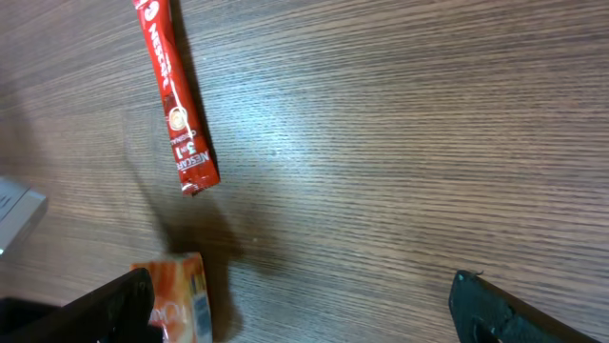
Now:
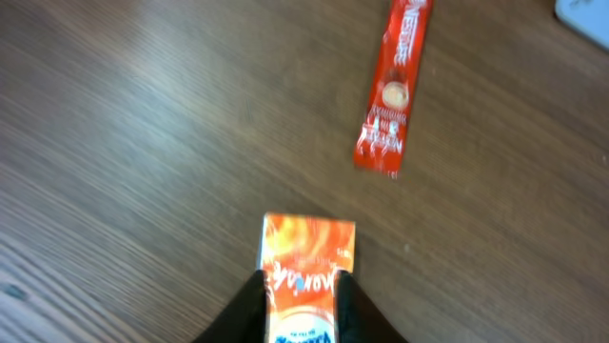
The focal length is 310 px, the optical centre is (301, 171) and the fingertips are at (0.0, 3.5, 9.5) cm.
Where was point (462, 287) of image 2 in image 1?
[315, 251]
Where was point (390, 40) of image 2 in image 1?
[156, 70]
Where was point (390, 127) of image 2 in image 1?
[188, 148]
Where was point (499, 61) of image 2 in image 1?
out of view
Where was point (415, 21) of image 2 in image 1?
[158, 34]
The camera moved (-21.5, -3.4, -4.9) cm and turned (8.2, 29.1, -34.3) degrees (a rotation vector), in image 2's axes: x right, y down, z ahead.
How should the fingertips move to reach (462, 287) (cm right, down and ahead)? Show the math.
In image 1: (315, 251)
Lens distortion: small
Without the rotation = (315, 251) rotated by (-8.2, -29.1, 34.3) degrees = (75, 255)
Shift in x = 75 - 462 = -387 px
Pixels from centre = 75 - 301 = -226 px
Depth = (focal length · move right - pixels from centre · move ahead) / shift = (310 · (-21.5) - (-226) · (-4.9)) / (-387) = (-6665 - 1107.4) / (-387) = -7772.4 / (-387) = 20.1 cm
Right of the camera ≈ 10.6 cm
Down from the camera ≈ 7.6 cm
From the fingertips = (right, down, depth) - fingertips = (10.6, 7.6, 20.1) - (0.0, 3.5, 9.5) = (10.6, 4.1, 10.6) cm
If I closed now, would that point be between the fingertips? no
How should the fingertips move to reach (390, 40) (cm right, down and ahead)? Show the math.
In image 1: (156, 70)
Lens distortion: small
Without the rotation = (156, 70) rotated by (-8.2, -29.1, 34.3) degrees = (31, -53)
Shift in x = 31 - 390 = -359 px
Pixels from centre = 31 - 301 = -270 px
Depth = (focal length · move right - pixels from centre · move ahead) / shift = (310 · (-21.5) - (-270) · (-4.9)) / (-359) = (-6665 - 1323) / (-359) = -7988 / (-359) = 22.3 cm
Right of the camera = (x - centre x) · depth / focal length = (390 - 301) · 22.3 / 310 = 6.4 cm
Down from the camera = (y - centre y) · depth / focal length = (40 - 171) · 22.3 / 310 = -9.4 cm
From the fingertips = (right, down, depth) - fingertips = (6.4, -9.4, 22.3) - (0.0, 3.5, 9.5) = (6.4, -12.9, 12.8) cm
If I closed now, would that point be between the fingertips? no
